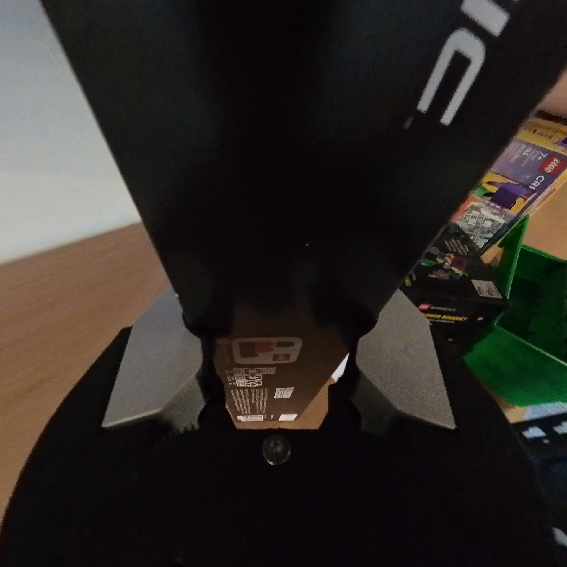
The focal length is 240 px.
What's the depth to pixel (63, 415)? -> I'd say 60 mm.
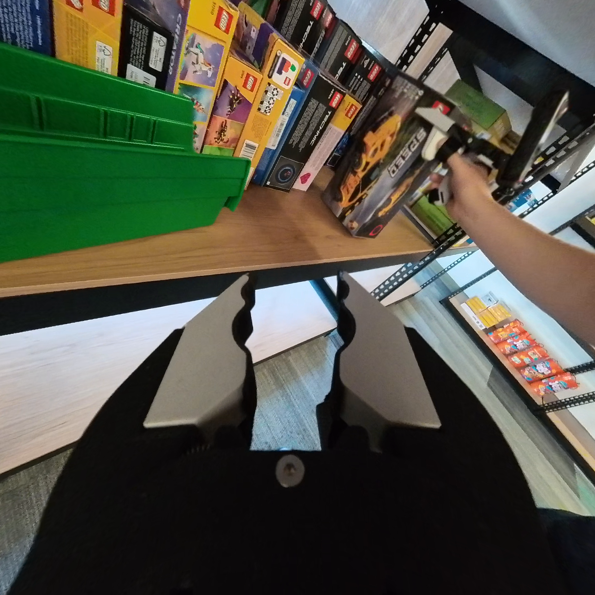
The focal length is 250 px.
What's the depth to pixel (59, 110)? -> I'd say 205 mm.
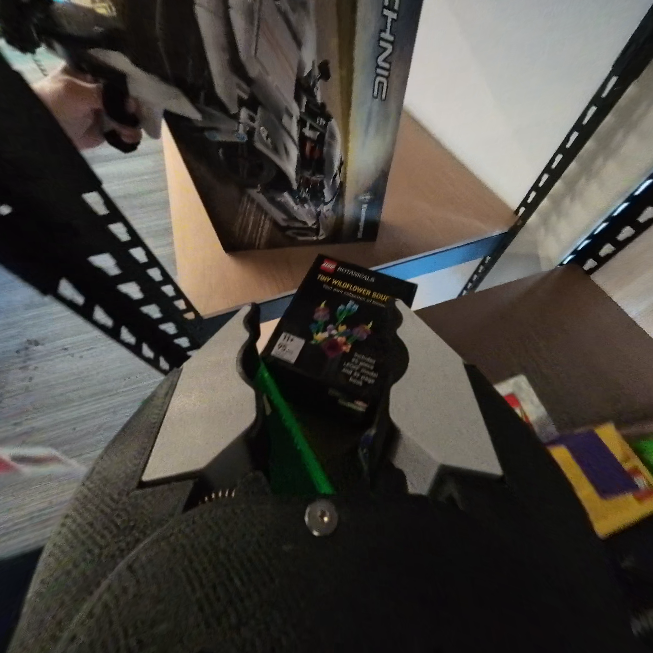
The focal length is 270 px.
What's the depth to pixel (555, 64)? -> I'd say 396 mm.
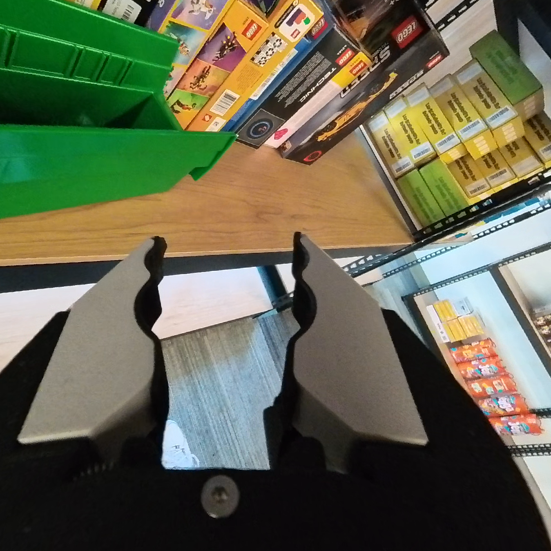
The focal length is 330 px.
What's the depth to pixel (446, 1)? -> I'd say 1015 mm.
